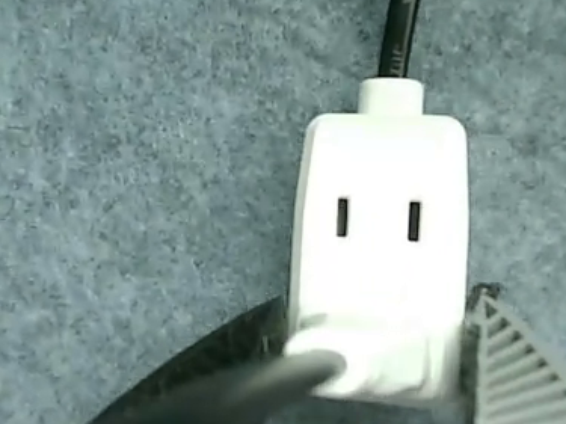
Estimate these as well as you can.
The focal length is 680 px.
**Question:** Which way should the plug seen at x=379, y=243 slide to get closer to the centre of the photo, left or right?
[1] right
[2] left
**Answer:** 2

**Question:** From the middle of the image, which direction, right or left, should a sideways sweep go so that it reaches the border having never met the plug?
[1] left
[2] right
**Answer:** 1

